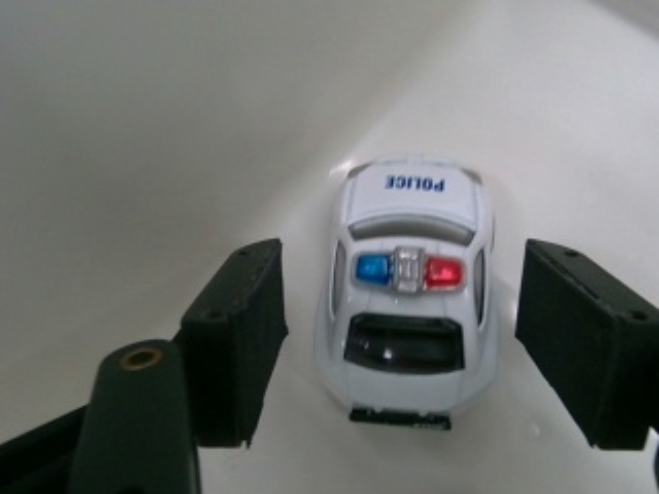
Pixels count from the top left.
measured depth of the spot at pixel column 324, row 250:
12.9 cm
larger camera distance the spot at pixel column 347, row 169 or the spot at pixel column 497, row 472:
the spot at pixel column 347, row 169
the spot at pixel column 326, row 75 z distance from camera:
11.6 cm
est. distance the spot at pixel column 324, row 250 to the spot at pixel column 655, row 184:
9.6 cm
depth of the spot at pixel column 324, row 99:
12.0 cm
